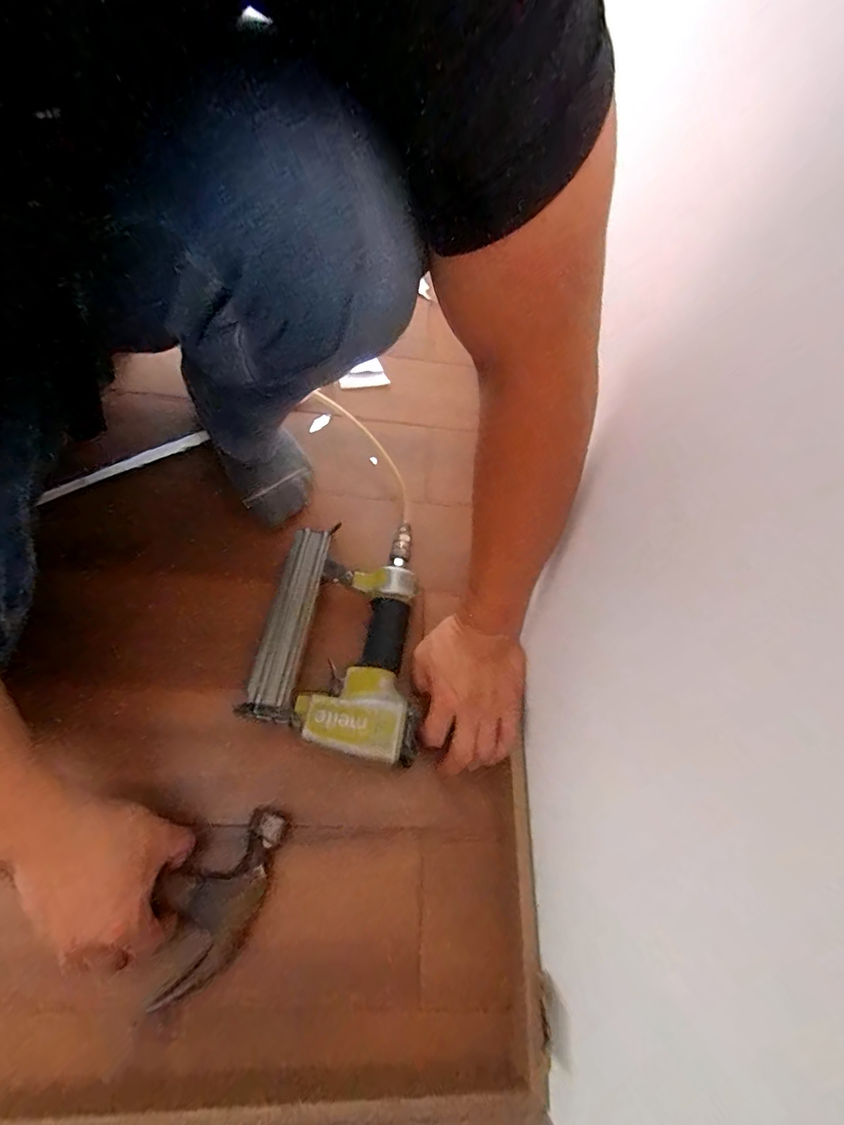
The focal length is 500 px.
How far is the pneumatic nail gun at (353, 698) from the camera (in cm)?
52.6
